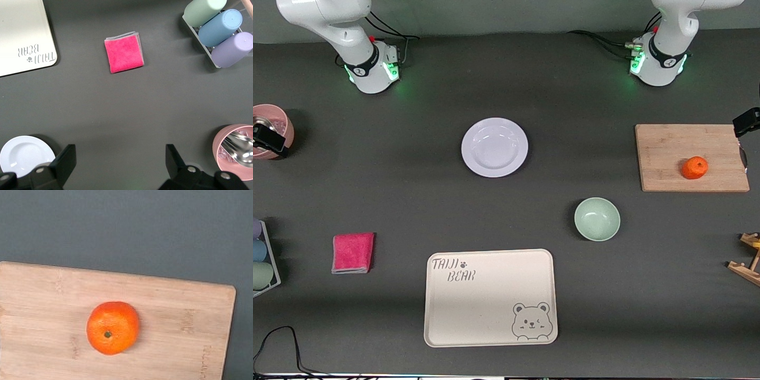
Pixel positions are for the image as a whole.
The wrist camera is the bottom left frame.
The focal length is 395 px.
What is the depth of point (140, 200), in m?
0.516
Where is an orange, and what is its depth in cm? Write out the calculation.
Position in the image: (113, 326)
Edge pixels: (86, 328), (139, 328)
Apparent size = 139 - 86 = 53 px
True size ≈ 6.8 cm
Depth = focal length × true size / apparent size = 395 × 6.8 / 53 = 50.7 cm
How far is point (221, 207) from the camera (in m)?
0.509
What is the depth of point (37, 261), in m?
0.549
